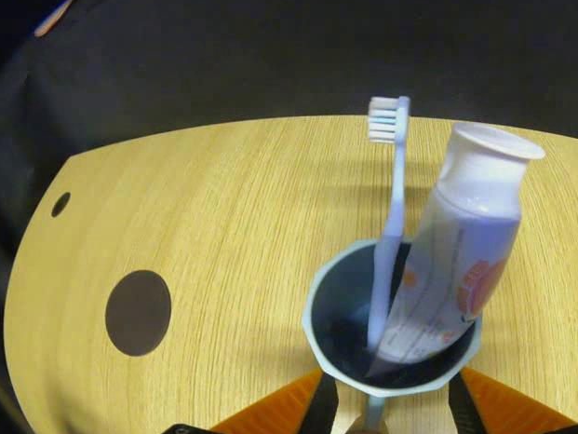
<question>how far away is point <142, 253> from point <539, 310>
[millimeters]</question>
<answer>About 381 millimeters</answer>
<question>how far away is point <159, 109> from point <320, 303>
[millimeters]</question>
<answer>About 413 millimeters</answer>
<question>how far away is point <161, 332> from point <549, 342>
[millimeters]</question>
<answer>About 325 millimeters</answer>
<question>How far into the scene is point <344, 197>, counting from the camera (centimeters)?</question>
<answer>About 27.9 centimeters</answer>
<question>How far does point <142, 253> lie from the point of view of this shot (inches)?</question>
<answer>About 11.7 inches</answer>
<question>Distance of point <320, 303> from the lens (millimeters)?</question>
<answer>About 133 millimeters</answer>
